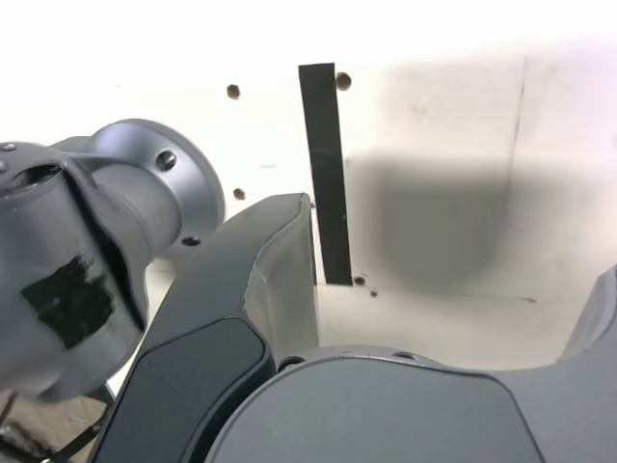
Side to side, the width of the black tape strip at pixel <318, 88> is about 1.9 centimetres.
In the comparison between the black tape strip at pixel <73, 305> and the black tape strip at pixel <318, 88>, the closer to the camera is the black tape strip at pixel <73, 305>.
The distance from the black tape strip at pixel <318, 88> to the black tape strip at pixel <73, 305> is 16.5 centimetres.
